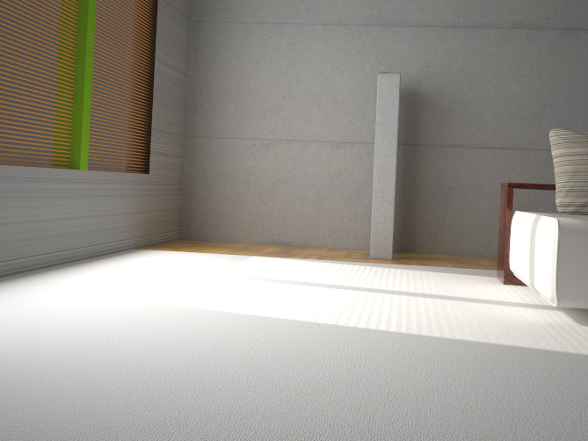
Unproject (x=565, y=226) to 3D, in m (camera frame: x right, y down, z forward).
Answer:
(1.35, 0.03, 3.86)

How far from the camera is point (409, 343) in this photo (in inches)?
127

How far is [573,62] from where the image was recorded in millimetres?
7606

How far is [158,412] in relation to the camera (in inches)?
84.1

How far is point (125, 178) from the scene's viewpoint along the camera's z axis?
6.56 m

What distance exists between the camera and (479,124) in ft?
25.5

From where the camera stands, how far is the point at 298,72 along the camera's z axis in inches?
315

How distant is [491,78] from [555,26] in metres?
0.80

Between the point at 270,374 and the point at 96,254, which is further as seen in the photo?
the point at 96,254

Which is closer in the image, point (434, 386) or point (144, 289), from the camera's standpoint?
point (434, 386)

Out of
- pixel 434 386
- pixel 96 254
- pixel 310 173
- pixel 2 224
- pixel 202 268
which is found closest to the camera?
pixel 434 386

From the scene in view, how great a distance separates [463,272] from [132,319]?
11.0 feet

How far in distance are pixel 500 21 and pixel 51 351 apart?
6.22m

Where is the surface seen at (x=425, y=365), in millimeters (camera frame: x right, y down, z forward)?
(475, 522, 2827)

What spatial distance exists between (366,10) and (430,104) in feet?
3.84

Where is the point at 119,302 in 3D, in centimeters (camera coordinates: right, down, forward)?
(-87, 41, 394)

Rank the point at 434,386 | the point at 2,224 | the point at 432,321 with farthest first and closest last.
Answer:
the point at 2,224
the point at 432,321
the point at 434,386

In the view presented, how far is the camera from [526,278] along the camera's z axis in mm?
4639

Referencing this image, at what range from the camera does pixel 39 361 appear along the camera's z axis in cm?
265

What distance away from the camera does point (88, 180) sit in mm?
5802

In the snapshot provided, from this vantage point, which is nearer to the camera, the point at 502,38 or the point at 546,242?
the point at 546,242

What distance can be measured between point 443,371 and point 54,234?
11.0 feet

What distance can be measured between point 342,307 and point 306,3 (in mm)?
4739
